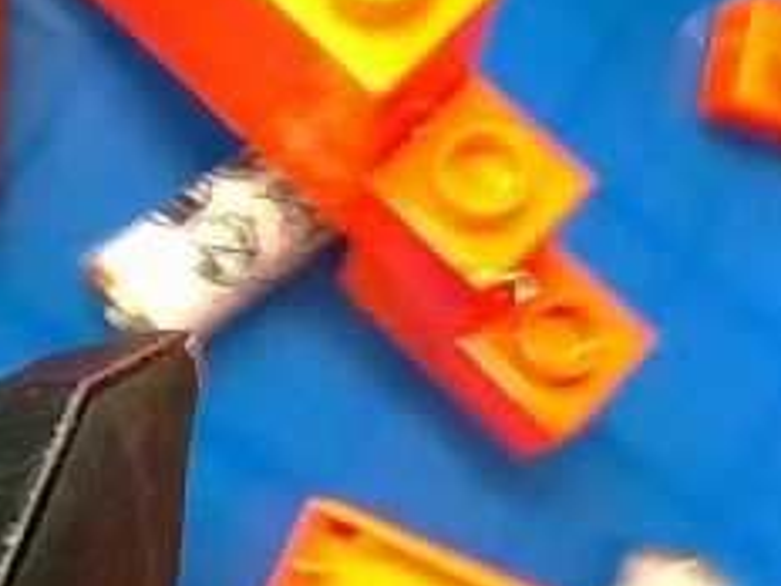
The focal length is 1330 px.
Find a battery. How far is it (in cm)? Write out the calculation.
Pixel: (237, 227)
Edge pixels: (110, 319), (297, 193)
Span in pixels = √((297 - 110)² + (319 - 193)²) = 225 px
Real span ≈ 2.5 cm
Depth = focal length · real span / span in pixels = 1330 · 2.5 / 225 = 14.8 cm
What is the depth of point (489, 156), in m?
0.137
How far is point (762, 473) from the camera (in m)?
0.186
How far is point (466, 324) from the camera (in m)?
0.143
